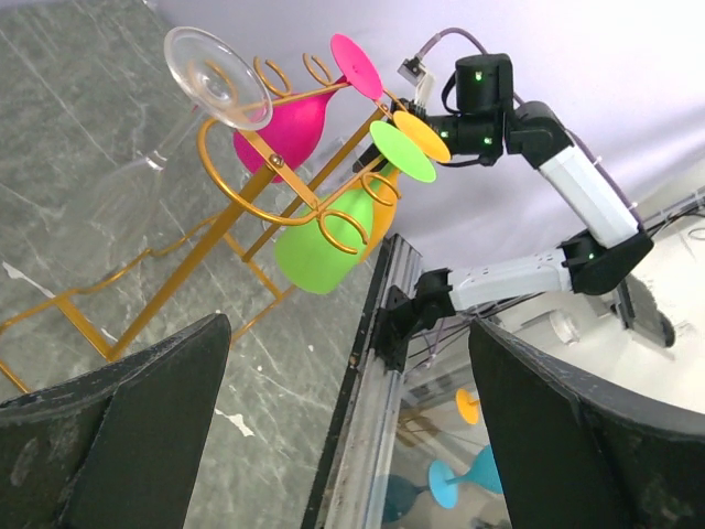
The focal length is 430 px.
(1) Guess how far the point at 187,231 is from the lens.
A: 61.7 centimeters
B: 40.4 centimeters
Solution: A
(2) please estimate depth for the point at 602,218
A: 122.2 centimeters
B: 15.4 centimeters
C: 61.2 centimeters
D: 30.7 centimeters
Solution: C
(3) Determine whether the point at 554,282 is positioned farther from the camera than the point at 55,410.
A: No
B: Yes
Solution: B
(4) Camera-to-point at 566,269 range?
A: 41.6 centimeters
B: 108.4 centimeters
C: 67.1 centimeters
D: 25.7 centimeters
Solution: C
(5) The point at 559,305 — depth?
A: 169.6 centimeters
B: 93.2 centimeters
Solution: B
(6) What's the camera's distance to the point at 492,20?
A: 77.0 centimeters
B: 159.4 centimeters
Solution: A
